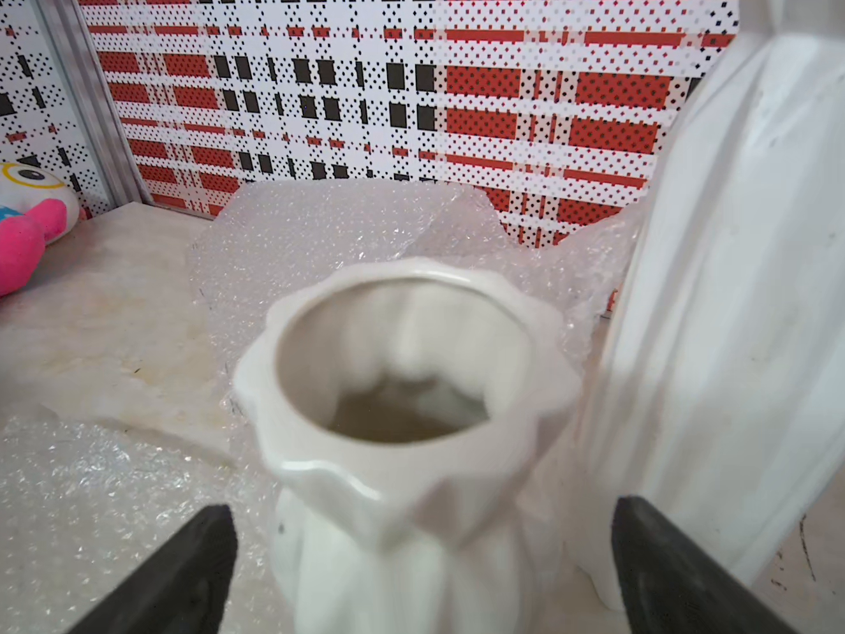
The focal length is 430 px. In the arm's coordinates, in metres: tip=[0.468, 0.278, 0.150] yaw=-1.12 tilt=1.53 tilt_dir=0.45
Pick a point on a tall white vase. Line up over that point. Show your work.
Tall white vase: at (796, 249)
Spot straight below the gripper: below the image
Error right in the image ≈ 0.096 m
Error up in the image ≈ 0.042 m
Image right, in the arm's axes = (cos(yaw), sin(yaw)) = (cos(-1.12), sin(-1.12)) = (0.436, -0.900)
Image up, in the arm's axes = (-sin(yaw), cos(yaw)) = (0.900, 0.436)
Move = error right * image right + error up * image up = 0.096 * (0.436, -0.900) + 0.042 * (0.900, 0.436) = (0.080, -0.068) m
Target = tip + move = (0.468, 0.278) + (0.080, -0.068) = (0.548, 0.210) m
Distance to move = sqrt(0.080^2 + (-0.068)^2) = 0.105 m
Lined up before moving (within 0.02 m)? 0.105 >= 0.02, so no
